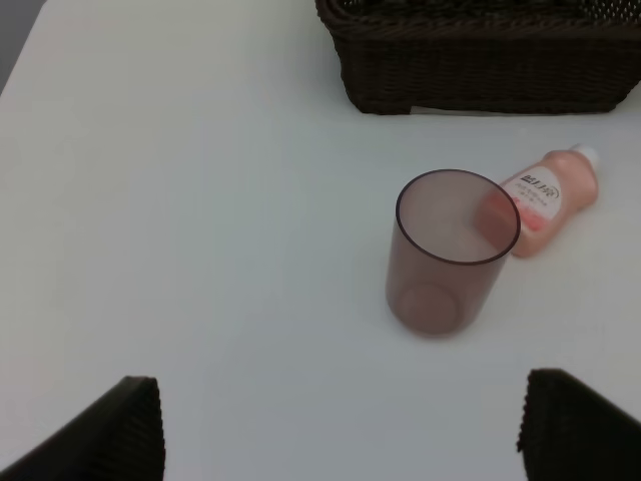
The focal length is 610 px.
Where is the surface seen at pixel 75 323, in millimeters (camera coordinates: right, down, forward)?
(-161, 51, 394)

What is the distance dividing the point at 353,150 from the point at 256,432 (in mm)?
244

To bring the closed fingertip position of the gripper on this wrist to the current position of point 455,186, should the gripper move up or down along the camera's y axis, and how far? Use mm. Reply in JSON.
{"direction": "up", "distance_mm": 63}

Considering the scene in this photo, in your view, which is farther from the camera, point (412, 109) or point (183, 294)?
point (412, 109)

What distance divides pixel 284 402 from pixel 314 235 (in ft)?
0.422

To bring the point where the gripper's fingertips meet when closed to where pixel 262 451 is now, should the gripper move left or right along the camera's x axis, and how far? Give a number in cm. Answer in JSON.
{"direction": "left", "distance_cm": 3.9}

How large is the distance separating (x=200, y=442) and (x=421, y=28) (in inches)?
12.47

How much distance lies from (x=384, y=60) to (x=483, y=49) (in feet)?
0.243

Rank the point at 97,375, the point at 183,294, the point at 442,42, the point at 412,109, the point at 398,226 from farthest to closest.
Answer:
the point at 412,109, the point at 442,42, the point at 183,294, the point at 97,375, the point at 398,226

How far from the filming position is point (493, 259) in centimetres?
31.3

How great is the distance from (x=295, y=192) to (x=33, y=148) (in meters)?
0.215

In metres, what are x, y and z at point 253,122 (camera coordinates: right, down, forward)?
(-0.061, -0.103, 0.517)

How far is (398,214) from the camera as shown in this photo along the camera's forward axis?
1.093 ft

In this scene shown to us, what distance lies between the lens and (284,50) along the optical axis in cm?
58.0

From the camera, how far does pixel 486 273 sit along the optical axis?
32.2 centimetres

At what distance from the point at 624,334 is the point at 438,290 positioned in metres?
0.147

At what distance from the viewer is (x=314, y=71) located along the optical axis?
1.846ft

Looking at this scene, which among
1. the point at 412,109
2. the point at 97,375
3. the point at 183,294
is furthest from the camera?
the point at 412,109

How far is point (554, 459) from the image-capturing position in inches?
4.27

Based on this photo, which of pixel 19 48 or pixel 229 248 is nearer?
pixel 229 248

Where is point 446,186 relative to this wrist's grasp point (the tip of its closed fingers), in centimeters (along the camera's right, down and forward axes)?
(6.6, -6.3, 22.9)

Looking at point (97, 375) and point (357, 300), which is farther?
point (357, 300)

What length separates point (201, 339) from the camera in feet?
1.277

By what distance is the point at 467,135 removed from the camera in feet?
1.679

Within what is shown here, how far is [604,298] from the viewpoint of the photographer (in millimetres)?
413

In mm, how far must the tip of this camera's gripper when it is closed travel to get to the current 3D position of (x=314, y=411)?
247

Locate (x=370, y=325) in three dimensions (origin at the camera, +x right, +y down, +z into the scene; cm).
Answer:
(2.9, 5.3, 39.8)
